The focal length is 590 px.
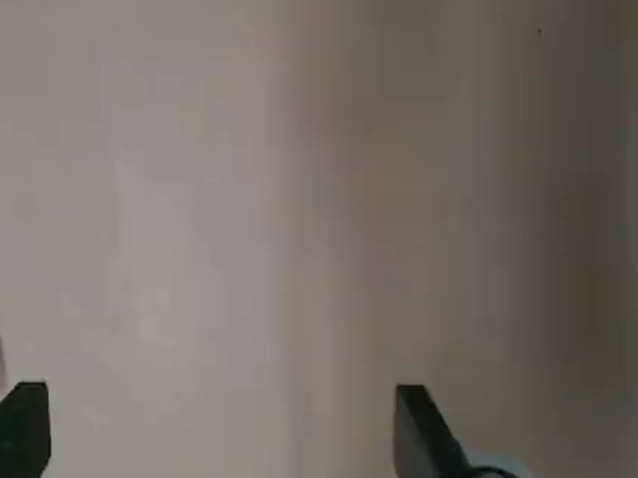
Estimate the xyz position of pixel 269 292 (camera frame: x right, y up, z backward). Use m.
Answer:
(-0.051, -0.054, -0.598)

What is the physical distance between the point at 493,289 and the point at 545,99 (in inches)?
7.72

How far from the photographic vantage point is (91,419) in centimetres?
60.5

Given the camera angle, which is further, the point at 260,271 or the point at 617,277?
the point at 617,277

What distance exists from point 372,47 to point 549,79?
176 millimetres

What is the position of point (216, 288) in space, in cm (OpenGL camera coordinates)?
(-10.4, -4.9, -59.1)

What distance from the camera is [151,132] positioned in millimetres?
552

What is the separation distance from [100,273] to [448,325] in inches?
14.14

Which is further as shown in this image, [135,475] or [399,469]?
[135,475]

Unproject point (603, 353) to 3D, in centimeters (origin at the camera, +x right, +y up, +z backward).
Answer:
(29.5, -11.8, -65.2)

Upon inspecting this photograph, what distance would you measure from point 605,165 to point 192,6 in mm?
435

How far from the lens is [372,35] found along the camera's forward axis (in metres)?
0.56

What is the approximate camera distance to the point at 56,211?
0.56 meters

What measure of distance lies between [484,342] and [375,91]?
28.3 centimetres

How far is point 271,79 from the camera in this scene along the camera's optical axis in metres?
0.56

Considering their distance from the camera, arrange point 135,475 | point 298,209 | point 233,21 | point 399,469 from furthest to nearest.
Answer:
point 135,475, point 298,209, point 233,21, point 399,469

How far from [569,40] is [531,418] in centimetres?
39.0

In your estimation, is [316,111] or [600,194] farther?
[600,194]

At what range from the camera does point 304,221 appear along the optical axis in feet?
1.93

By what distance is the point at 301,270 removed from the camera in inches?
23.50

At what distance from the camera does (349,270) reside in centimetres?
60.3

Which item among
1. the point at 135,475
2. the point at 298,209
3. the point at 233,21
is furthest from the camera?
the point at 135,475

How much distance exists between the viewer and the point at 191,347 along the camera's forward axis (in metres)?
0.60
